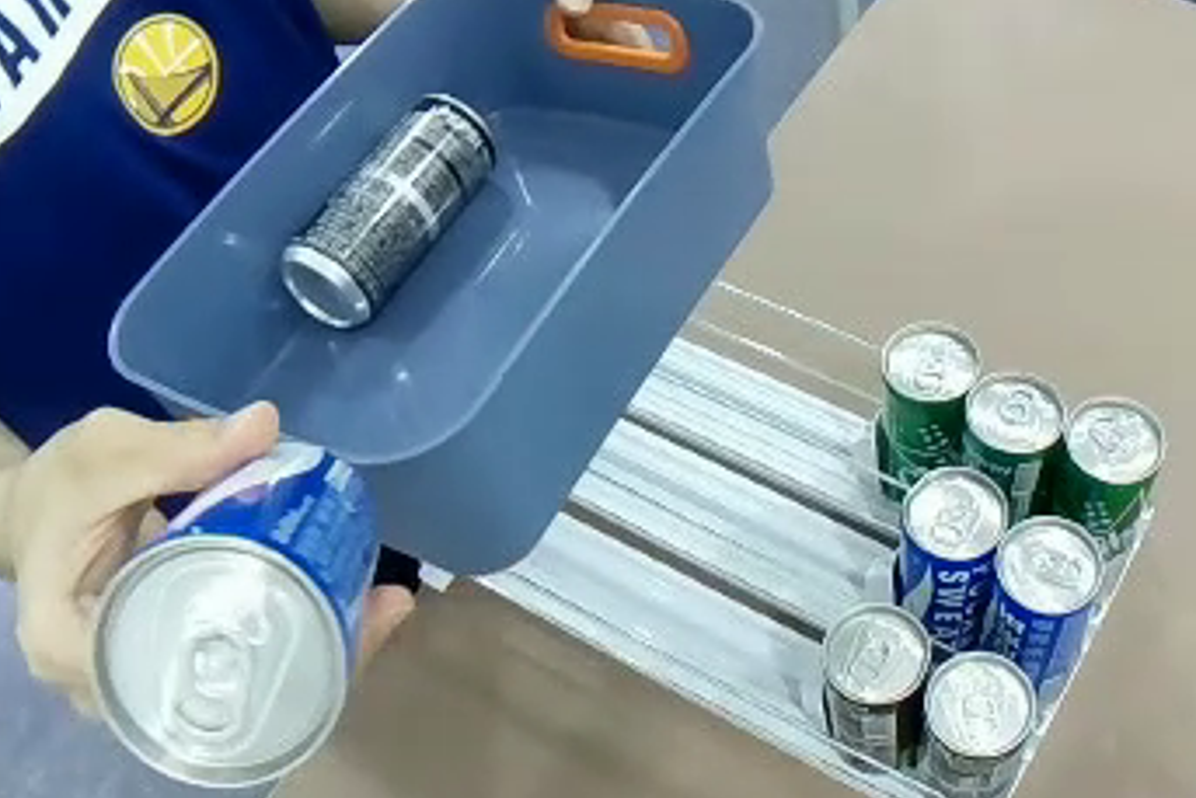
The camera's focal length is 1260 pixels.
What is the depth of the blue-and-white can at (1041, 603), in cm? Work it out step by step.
True span ≈ 4.8 cm
Edge pixels: (994, 596), (1094, 612)
Apparent span = √((1094 - 994)² + (612 - 596)²) = 101 px
Depth = focal length · true span / apparent span = 1260 · 4.8 / 101 = 59.9 cm
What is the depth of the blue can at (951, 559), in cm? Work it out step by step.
True span ≈ 4.4 cm
Edge pixels: (902, 549), (991, 567)
Apparent span = √((991 - 902)² + (567 - 549)²) = 91 px
Depth = focal length · true span / apparent span = 1260 · 4.4 / 91 = 60.9 cm
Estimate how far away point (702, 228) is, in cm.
53.9
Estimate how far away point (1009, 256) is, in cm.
83.7
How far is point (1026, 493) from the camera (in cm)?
63.4
